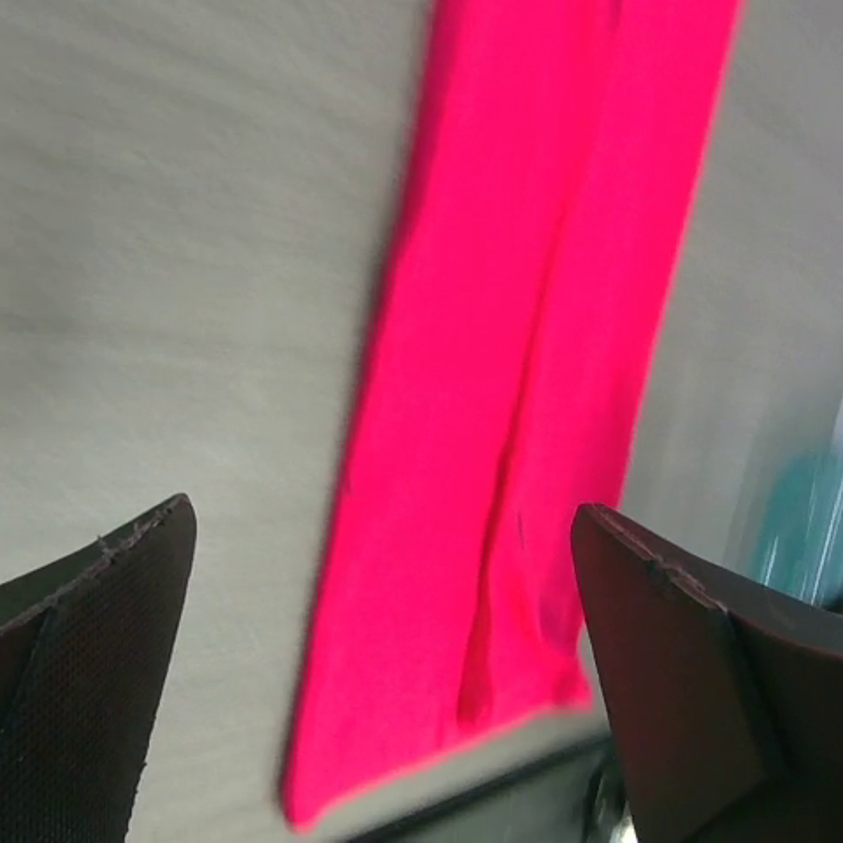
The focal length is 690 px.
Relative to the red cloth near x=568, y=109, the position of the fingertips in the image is lower.
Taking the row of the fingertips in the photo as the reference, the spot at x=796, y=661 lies below it.
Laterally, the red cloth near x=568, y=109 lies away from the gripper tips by 3 in to the right.
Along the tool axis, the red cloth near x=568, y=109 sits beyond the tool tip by 9 in.
